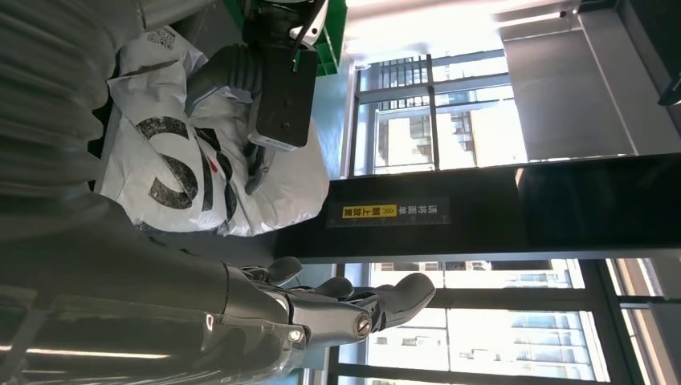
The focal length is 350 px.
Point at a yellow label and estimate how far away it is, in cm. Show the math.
Position in the image: (381, 210)
Edges: (343, 212), (396, 210)
Span in the image = √((396 − 343)² + (212 − 210)²) = 53 px
Real span ≈ 8.9 cm
Depth = focal length × real span / span in the image = 350 × 8.9 / 53 = 58.8 cm
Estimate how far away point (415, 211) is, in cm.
54.7
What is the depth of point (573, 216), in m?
0.49
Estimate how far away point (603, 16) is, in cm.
318.1
